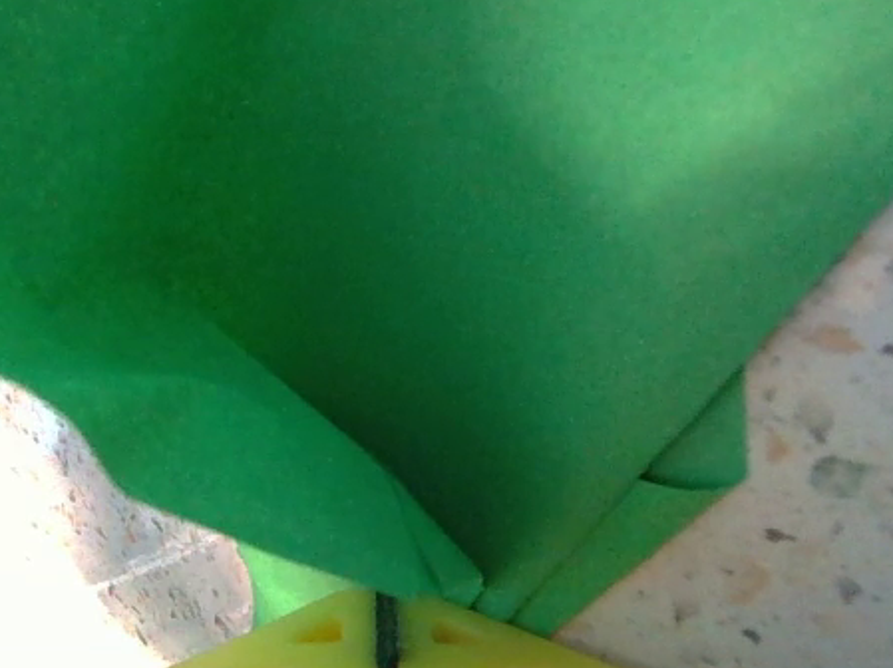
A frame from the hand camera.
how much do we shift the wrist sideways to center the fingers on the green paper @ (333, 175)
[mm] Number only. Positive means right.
-6
